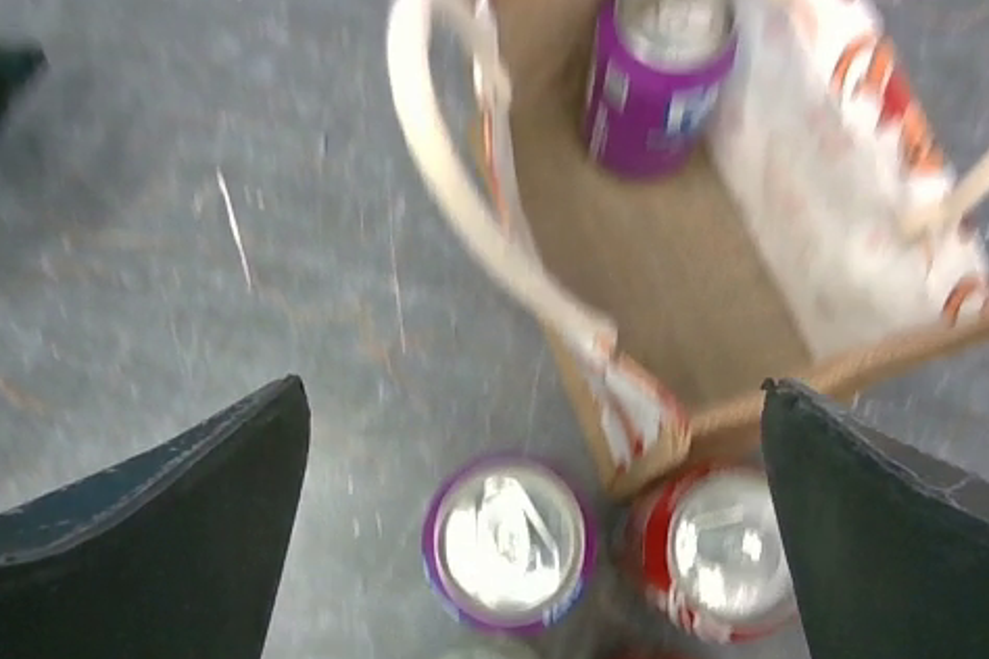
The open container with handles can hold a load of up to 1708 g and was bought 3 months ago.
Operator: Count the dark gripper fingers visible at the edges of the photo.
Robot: There are two dark gripper fingers.
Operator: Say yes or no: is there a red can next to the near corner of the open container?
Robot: Yes, a red can is next to that corner.
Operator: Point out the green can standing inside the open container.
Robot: That can is purple, not green.
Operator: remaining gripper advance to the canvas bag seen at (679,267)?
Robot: That'd be 21.6 centimetres.
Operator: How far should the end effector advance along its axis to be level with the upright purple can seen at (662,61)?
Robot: 22.3 centimetres in the pointing direction.
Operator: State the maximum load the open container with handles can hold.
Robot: It can hold up to 1708 g.
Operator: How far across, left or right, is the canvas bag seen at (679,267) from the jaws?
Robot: Probably 7.7 centimetres to the right.
